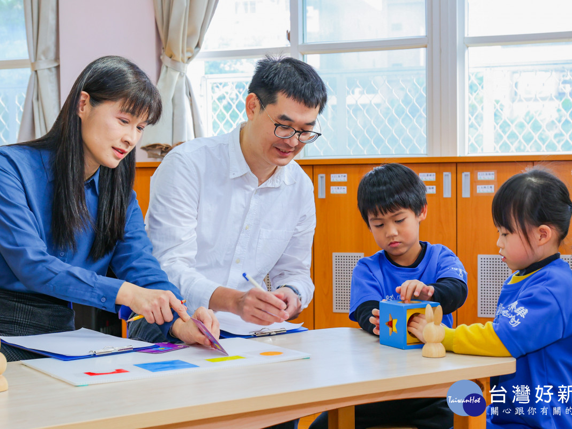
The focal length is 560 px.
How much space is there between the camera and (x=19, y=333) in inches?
53.3

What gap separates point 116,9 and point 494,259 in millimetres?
3166

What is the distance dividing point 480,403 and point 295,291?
76 centimetres

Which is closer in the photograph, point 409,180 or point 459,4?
point 409,180

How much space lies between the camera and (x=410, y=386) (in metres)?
1.03

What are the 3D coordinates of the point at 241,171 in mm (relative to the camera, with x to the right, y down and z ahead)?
(-147, -143, 1840)

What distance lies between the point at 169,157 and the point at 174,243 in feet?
1.05

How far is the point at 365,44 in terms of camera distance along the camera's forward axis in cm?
399

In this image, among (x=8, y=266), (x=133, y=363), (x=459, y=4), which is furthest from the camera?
(x=459, y=4)

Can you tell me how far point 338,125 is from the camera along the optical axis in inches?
161

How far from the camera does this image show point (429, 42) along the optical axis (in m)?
3.91

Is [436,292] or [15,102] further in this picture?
[15,102]

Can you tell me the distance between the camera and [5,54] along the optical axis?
4531 mm

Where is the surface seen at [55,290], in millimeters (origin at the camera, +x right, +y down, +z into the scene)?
(-531, 176, 1281)

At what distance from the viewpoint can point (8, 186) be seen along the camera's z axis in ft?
4.39

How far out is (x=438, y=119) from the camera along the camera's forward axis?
12.8 ft

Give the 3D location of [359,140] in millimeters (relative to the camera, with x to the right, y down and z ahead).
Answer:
(541, -539, 4070)

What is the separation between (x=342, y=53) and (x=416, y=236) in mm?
2665

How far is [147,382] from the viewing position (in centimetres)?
97

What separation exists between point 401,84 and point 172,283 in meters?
2.94

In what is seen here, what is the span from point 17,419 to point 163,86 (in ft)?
11.5

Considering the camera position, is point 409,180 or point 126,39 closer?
point 409,180

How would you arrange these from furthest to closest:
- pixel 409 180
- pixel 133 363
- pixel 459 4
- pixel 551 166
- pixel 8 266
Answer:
1. pixel 459 4
2. pixel 551 166
3. pixel 409 180
4. pixel 8 266
5. pixel 133 363
